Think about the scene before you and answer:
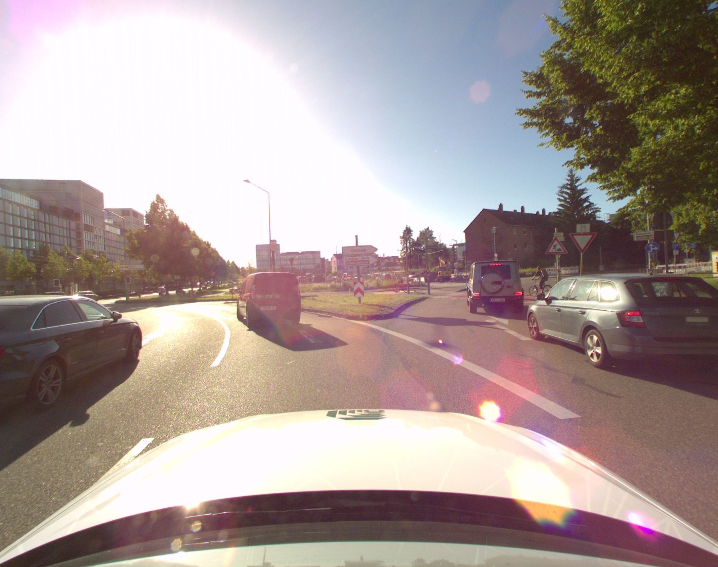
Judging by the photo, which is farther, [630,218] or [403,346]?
[630,218]

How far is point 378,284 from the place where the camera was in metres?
38.7

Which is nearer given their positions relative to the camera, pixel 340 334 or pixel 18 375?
pixel 18 375

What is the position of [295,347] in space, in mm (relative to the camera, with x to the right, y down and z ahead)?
(-1349, 1335, 7488)

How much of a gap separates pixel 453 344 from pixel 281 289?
5.81 metres

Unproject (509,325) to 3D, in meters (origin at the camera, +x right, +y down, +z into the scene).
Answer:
(4.11, 1.13, 9.89)

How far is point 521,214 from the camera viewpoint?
73.8 metres

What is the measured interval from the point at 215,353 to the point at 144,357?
1.39m

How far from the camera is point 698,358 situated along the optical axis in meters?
5.45

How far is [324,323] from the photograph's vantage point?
11334 millimetres

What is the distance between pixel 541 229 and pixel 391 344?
246 feet

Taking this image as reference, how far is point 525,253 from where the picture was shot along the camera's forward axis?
68.2 meters

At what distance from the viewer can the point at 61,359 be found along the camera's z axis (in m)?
4.61

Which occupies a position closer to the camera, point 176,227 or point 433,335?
point 433,335

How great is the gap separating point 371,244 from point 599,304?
12.6m

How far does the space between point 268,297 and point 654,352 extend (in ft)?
29.9

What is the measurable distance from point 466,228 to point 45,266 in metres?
81.3

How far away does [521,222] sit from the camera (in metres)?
68.0

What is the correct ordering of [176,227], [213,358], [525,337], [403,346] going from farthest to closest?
1. [176,227]
2. [525,337]
3. [403,346]
4. [213,358]

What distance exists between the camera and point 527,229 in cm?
6910

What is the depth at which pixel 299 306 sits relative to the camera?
11.4 meters

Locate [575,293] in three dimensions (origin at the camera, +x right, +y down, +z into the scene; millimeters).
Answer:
(3891, 181, 6490)

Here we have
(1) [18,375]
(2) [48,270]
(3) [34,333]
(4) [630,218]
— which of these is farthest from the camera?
(2) [48,270]
